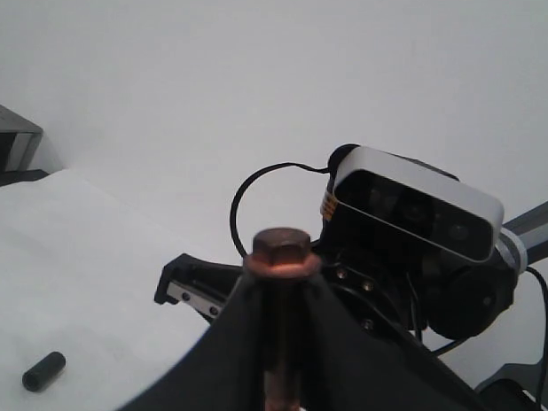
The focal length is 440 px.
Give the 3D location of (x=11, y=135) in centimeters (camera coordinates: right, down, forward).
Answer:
(-41.9, -11.2, 70.4)

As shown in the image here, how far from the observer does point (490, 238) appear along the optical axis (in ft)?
0.646

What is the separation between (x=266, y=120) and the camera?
72.6cm

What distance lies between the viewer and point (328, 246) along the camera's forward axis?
9.56 inches

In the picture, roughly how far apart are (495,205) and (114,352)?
1.252 ft

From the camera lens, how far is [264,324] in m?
0.103

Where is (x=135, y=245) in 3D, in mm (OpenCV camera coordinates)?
(-211, 61, 672)

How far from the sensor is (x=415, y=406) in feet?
0.206

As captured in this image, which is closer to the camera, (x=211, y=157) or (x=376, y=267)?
(x=376, y=267)

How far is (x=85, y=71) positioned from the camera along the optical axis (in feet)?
2.448

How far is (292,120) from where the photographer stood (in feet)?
2.366

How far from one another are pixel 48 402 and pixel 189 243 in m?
0.440

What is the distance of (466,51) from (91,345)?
0.651 m

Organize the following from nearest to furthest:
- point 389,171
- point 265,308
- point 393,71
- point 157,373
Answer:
1. point 265,308
2. point 389,171
3. point 157,373
4. point 393,71

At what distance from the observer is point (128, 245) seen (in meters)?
0.660

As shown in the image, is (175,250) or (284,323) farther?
(175,250)

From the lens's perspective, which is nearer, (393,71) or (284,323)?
(284,323)

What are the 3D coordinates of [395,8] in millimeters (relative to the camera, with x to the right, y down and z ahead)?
(189, -307, 673)

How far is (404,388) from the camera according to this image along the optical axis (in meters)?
0.068

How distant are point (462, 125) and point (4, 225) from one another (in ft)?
2.180

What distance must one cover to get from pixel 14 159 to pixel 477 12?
781 millimetres

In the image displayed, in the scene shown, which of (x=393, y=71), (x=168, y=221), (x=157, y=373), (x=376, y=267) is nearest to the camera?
(x=376, y=267)

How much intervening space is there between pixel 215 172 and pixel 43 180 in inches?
10.79
